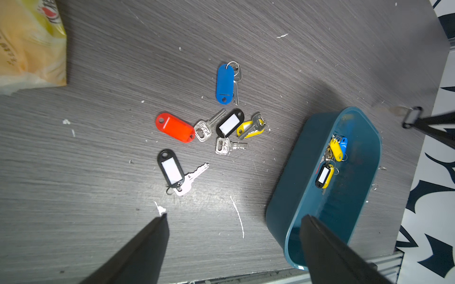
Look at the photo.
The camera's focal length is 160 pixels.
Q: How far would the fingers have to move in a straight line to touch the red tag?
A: 13.8 centimeters
